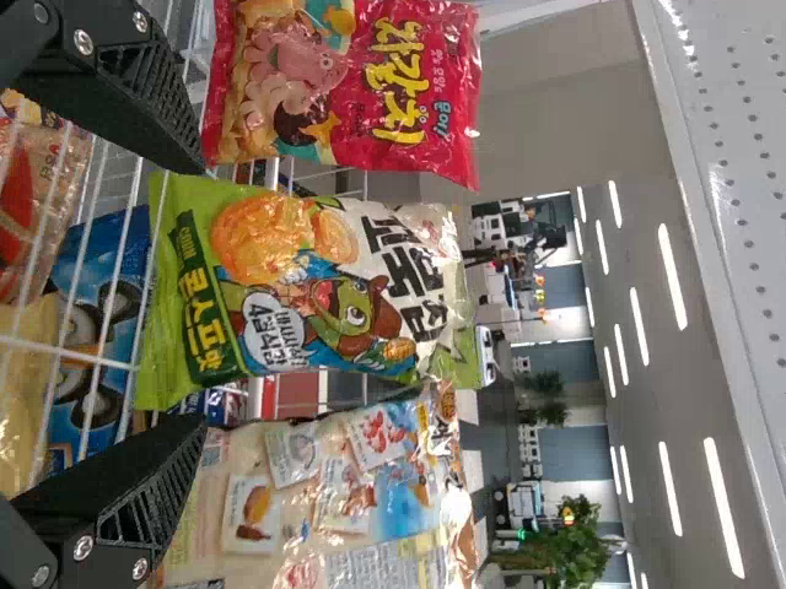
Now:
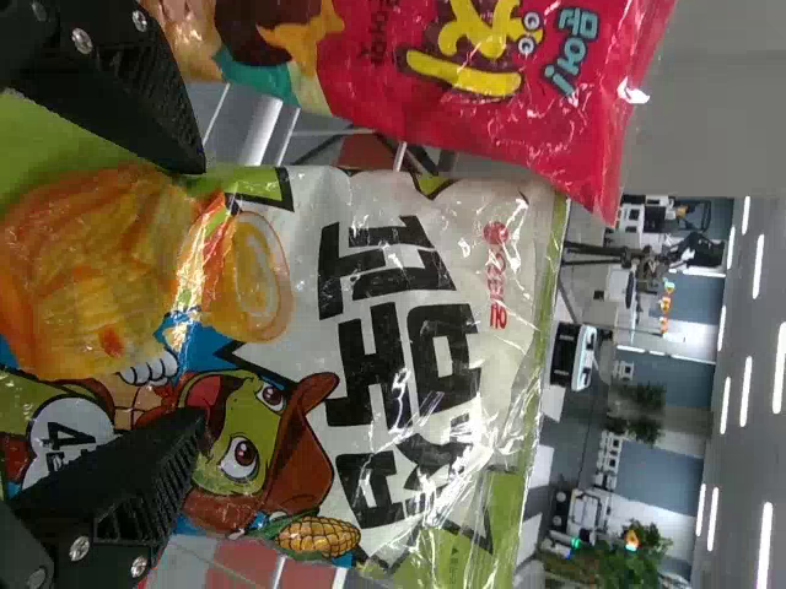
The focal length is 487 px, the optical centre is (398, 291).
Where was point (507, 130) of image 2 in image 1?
[422, 157]
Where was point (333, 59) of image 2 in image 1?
[338, 137]
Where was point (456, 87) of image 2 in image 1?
[396, 142]
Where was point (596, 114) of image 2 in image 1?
[459, 144]
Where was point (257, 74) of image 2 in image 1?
[298, 149]
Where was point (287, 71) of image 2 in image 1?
[315, 146]
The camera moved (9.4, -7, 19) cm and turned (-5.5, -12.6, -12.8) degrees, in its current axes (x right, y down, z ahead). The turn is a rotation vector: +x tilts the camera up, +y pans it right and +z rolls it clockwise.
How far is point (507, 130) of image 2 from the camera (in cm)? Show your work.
Same point in image 1: (422, 157)
Lens distortion: small
Without the rotation = (422, 157) rotated by (5.5, 12.6, 12.8) degrees = (572, 120)
Disparity in x = 572 - 507 = 65 px
Pixels from centre = 572 - 398 = 174 px
Depth = (focal length * move right - pixels from centre * move ahead) / disparity = (487 * 9.4 - 174 * 19) / 65 = (4577.8 - 3306) / 65 = 1271.8 / 65 = 19.6 cm
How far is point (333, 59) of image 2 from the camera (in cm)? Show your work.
Same point in image 1: (338, 137)
Lens distortion: small
Without the rotation = (338, 137) rotated by (5.5, 12.6, 12.8) degrees = (487, 85)
Disparity in x = 487 - 333 = 154 px
Pixels from centre = 487 - 398 = 89 px
Depth = (focal length * move right - pixels from centre * move ahead) / disparity = (487 * 9.4 - 89 * 19) / 154 = (4577.8 - 1691) / 154 = 2886.8 / 154 = 18.7 cm
